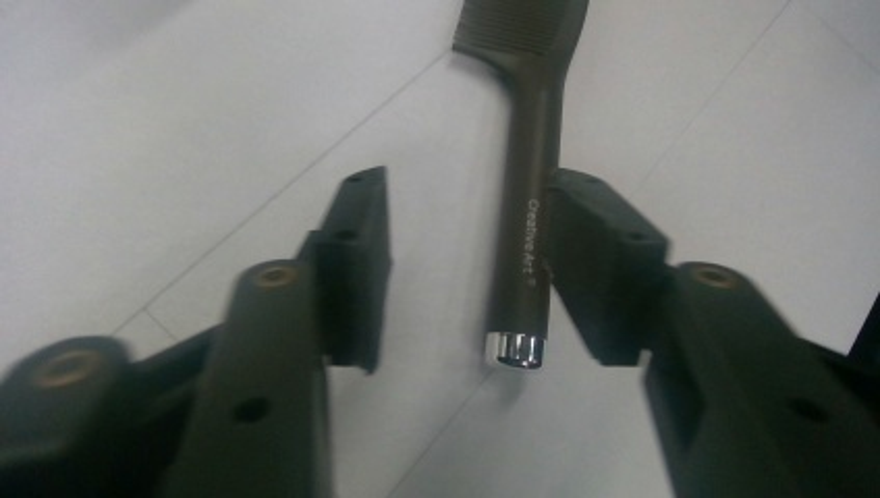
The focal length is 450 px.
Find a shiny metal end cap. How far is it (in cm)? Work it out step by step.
Pixel: (515, 349)
Endpoints: (486, 350), (542, 350)
Size in the image = 542 - 486 = 56 px
Actual size ~ 1.7 cm
Distance = focal length * actual size / size in the image = 450 * 1.7 / 56 = 13.7 cm
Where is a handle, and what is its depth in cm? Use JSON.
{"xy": [530, 237], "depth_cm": 14.6}
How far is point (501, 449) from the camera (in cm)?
14.7
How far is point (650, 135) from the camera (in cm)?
18.6
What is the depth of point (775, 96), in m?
0.205
